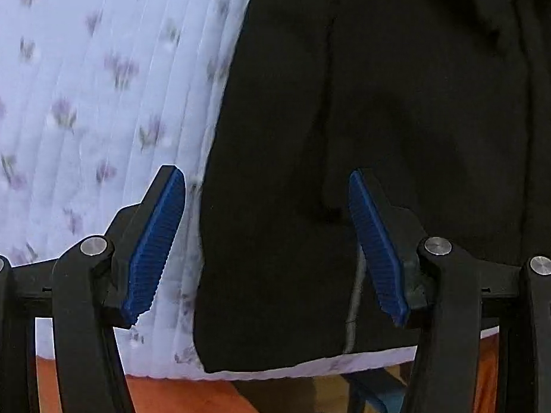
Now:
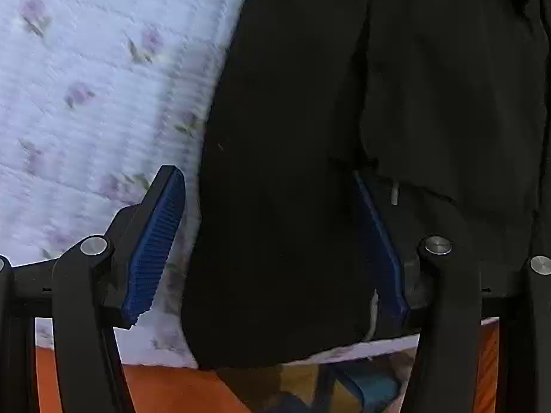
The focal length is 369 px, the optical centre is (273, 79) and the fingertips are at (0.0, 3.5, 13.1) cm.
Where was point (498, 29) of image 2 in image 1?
[467, 70]
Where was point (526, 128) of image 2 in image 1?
[502, 156]
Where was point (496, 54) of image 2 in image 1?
[468, 92]
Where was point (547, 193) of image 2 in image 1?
[533, 208]
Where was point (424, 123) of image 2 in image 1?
[389, 169]
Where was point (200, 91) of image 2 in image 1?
[197, 163]
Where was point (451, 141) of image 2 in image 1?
[418, 180]
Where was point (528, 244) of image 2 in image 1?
[517, 256]
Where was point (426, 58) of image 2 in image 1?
[389, 113]
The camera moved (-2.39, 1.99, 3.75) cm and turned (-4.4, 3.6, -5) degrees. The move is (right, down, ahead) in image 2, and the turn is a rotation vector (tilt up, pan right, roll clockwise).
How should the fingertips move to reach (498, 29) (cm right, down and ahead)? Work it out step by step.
In image 1: (467, 70)
Lens distortion: too large to triangulate
Estimated depth ≈ 22.0 cm
Right of the camera ≈ 15.6 cm
Down from the camera ≈ -3.5 cm
Offset = (right, down, depth) − fingertips = (15.6, -3.5, 22.0) − (0.0, 3.5, 13.1) = (15.6, -7.0, 8.9) cm
Between the fingers? no
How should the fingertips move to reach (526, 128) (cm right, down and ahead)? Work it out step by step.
In image 1: (502, 156)
Lens distortion: too large to triangulate
Estimated depth ≈ 21.6 cm
Right of the camera ≈ 18.1 cm
Down from the camera ≈ 3.5 cm
Offset = (right, down, depth) − fingertips = (18.1, 3.5, 21.6) − (0.0, 3.5, 13.1) = (18.1, 0.0, 8.5) cm
Between the fingers? no
